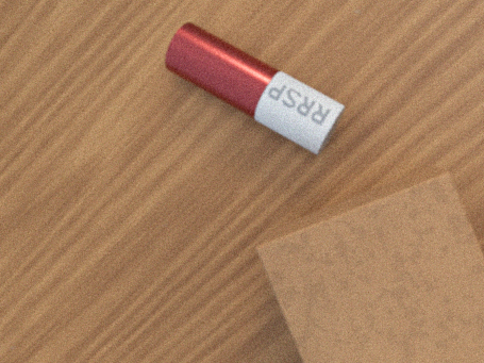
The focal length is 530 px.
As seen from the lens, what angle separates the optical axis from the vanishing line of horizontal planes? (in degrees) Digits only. 75
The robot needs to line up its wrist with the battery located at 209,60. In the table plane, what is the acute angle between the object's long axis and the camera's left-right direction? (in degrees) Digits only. 29
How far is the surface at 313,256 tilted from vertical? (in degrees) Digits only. 90
